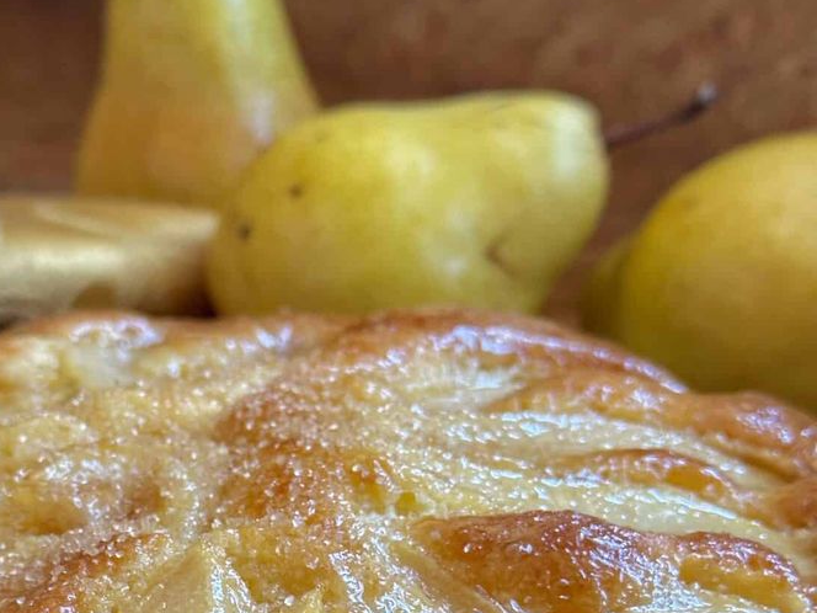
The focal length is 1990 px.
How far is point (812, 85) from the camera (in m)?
0.513
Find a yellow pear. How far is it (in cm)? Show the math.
Location: (412, 207)
Edge pixels: (213, 248), (604, 166)
Size in pixels = √((604 − 213)² + (248 − 166)²) = 400 px
Physical size ≈ 8.5 cm
Distance = focal length × physical size ÷ size in pixels = 1990 × 8.5 ÷ 400 = 42.3 cm
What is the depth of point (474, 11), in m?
0.585
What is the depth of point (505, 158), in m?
0.427
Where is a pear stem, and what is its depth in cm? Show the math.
Location: (663, 121)
Edge pixels: (607, 144), (719, 94)
Size in pixels = √((719 − 607)² + (144 − 94)²) = 123 px
Physical size ≈ 2.9 cm
Distance = focal length × physical size ÷ size in pixels = 1990 × 2.9 ÷ 123 = 46.9 cm
